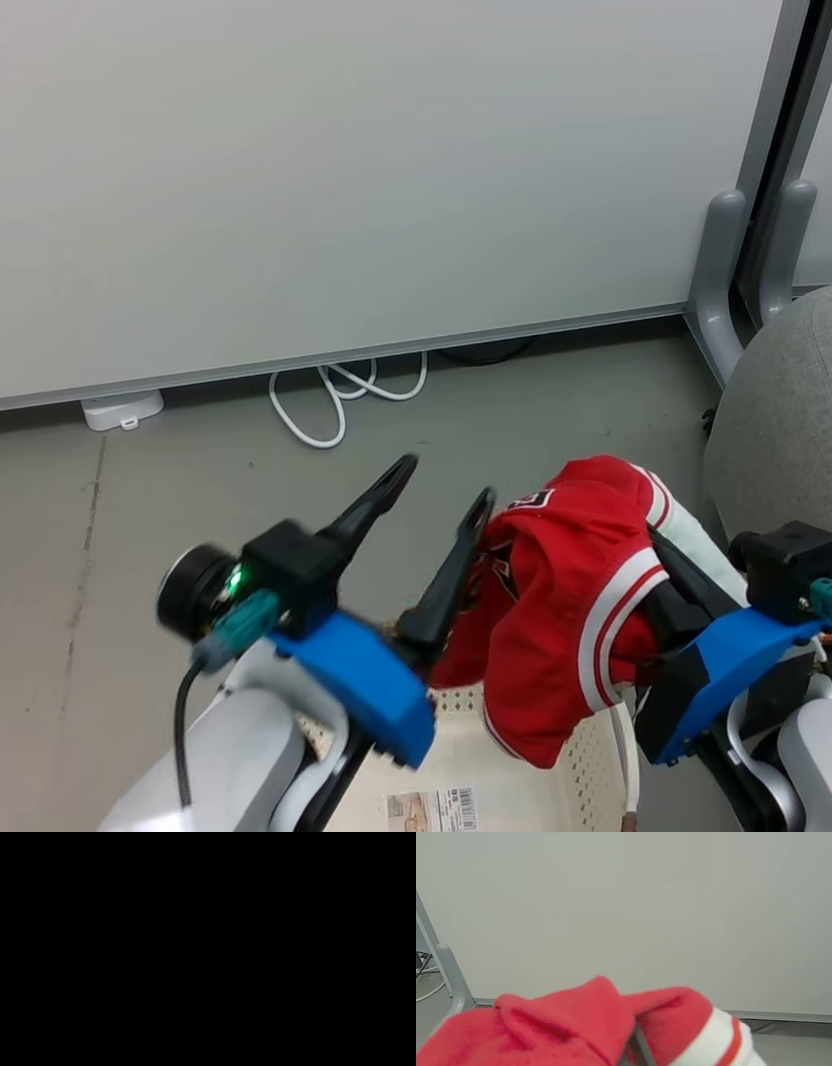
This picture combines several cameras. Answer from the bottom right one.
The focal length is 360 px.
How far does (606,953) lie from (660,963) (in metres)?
0.114

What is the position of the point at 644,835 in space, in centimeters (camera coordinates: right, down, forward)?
(3.4, -18.9, 64.2)

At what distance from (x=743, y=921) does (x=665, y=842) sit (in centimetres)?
19.8

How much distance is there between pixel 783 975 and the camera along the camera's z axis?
2.303ft

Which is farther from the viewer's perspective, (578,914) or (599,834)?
(578,914)

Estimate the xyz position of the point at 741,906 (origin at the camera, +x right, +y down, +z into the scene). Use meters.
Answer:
(0.206, -0.073, 0.659)

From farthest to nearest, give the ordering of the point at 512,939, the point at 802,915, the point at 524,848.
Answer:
1. the point at 512,939
2. the point at 524,848
3. the point at 802,915

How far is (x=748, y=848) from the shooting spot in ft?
2.006

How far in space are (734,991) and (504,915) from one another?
516mm

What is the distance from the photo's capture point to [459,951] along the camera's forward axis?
34.52 inches

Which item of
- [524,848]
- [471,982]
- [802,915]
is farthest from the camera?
[471,982]

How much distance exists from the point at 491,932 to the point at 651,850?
0.410 meters

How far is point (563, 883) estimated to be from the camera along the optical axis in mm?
721

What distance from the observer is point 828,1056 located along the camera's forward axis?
72.3cm

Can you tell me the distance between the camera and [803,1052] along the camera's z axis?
0.742 metres

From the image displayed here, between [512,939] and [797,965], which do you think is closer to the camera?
[797,965]

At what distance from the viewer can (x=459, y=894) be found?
794 mm

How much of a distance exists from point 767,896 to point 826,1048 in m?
0.363

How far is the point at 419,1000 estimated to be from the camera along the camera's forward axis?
3.666 feet

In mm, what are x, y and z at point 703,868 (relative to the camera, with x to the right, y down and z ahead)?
(135, -136, 644)

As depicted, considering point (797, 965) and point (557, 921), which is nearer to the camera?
point (797, 965)

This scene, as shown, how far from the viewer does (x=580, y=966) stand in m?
0.809

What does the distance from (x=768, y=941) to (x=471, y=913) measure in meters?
0.623
